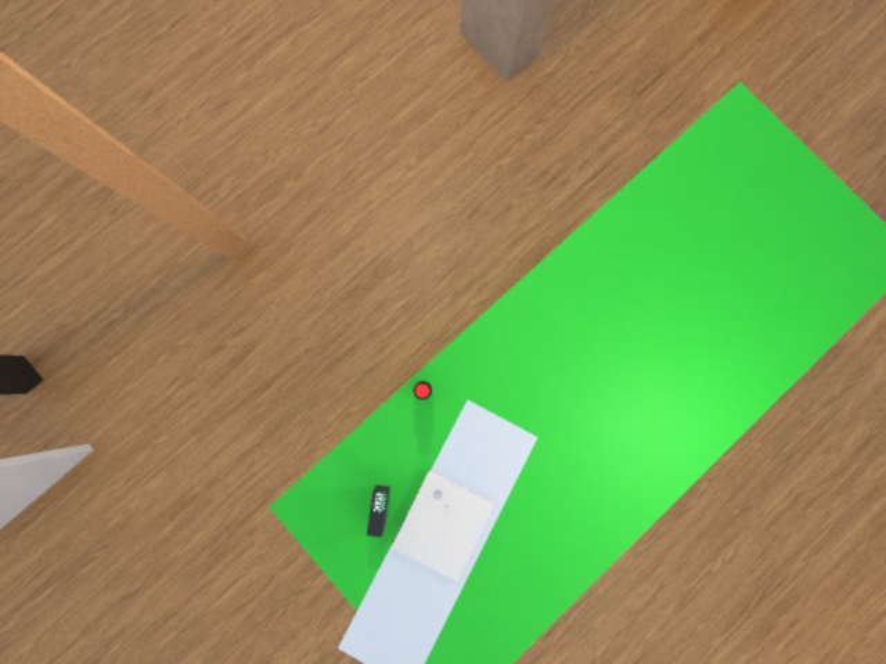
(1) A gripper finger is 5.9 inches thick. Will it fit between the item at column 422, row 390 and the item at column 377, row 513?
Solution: Yep
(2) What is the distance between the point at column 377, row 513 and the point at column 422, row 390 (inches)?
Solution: 12.3 inches
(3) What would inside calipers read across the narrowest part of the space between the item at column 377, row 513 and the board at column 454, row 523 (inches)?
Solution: 1.3 inches
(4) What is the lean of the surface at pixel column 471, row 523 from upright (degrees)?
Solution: 90 degrees
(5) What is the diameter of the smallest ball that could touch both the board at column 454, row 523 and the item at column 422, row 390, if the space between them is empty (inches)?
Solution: 7.0 inches
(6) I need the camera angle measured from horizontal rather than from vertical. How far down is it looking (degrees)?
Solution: 84 degrees
